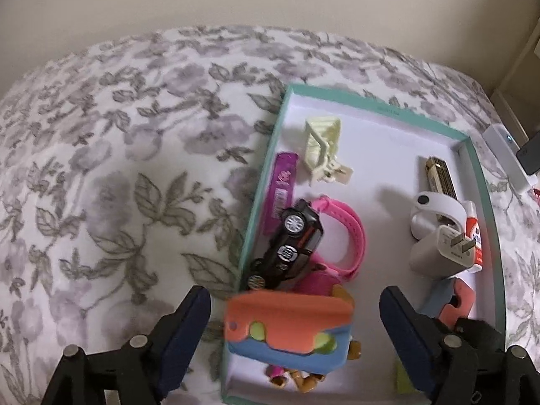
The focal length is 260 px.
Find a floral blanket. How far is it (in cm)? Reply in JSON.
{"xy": [110, 178], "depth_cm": 21.2}
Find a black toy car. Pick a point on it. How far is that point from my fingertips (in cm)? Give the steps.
Where the fingertips would meet: pixel (293, 288), depth ~ 13.1 cm
Black toy car: pixel (297, 236), depth ~ 15.4 cm
Ahead = object depth - fingertip depth = 15.4 - 13.1 = 2.3 cm
Right of the fingertips ~ 0.3 cm
Down from the fingertips ~ -2.5 cm
Distance = sqrt(ahead**2 + right**2 + down**2) = sqrt(2.3**2 + 0.3**2 + (-2.5)**2) = 3.4 cm
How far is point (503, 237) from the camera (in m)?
0.233
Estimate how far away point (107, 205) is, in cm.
19.9
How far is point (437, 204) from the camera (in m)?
0.181
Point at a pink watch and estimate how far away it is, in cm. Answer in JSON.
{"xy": [325, 274], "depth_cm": 16.3}
